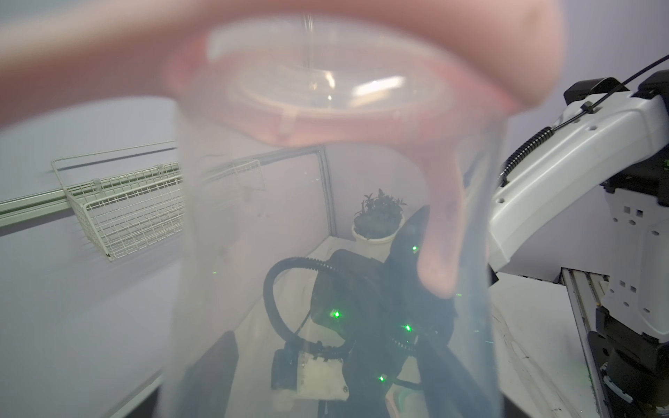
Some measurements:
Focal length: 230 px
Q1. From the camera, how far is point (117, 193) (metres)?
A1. The depth of point (117, 193) is 0.432 m.

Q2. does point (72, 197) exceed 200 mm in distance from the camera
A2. yes

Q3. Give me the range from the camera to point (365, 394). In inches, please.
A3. Point (365, 394) has a depth from the camera of 10.9 in.

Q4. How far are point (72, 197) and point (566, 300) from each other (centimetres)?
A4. Point (566, 300) lies at a distance from point (72, 197) of about 99.1 cm.

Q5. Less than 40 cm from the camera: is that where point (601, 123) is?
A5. yes

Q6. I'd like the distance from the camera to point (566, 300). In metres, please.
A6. The estimated depth of point (566, 300) from the camera is 0.536 m.

